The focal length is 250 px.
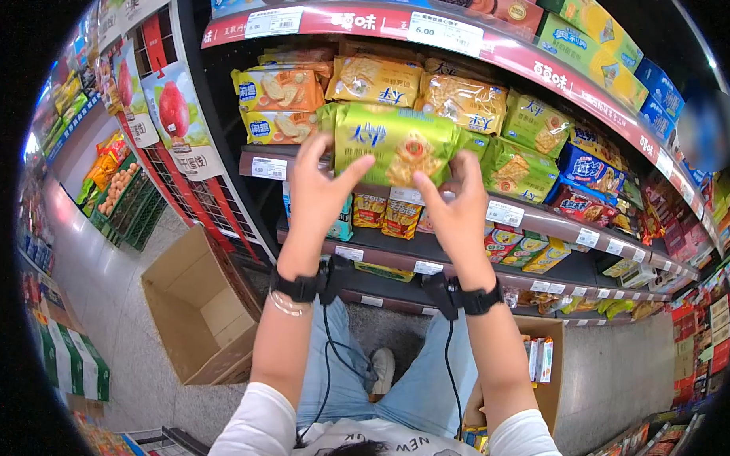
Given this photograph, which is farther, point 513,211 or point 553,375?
point 553,375

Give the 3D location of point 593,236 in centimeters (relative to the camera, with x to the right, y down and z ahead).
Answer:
(51.9, 2.0, 37.5)

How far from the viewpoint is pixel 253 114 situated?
38.5cm

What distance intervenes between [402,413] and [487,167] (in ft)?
1.758

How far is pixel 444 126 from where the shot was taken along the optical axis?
0.231m

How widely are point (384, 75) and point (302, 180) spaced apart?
223 millimetres

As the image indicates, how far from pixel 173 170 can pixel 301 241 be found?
488 mm

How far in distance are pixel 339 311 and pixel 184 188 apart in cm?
55.2

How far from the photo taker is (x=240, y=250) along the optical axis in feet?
2.388

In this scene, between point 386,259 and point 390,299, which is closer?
point 386,259

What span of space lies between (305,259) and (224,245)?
60.7 cm

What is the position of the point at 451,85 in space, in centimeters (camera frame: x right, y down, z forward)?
(12.5, -21.6, 30.7)

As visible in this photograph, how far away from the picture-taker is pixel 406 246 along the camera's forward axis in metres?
0.672

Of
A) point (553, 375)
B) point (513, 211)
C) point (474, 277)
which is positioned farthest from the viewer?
point (553, 375)

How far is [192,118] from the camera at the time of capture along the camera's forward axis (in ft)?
0.915

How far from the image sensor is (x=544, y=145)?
0.327 m

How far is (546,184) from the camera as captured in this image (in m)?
0.335

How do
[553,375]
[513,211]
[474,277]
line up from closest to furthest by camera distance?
1. [474,277]
2. [513,211]
3. [553,375]

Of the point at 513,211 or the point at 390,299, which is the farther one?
the point at 390,299

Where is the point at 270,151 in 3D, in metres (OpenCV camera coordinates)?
(-0.181, -0.143, 0.422)

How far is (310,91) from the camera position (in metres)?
0.338

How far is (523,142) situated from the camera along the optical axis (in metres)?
0.339

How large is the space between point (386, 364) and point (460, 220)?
0.723 metres
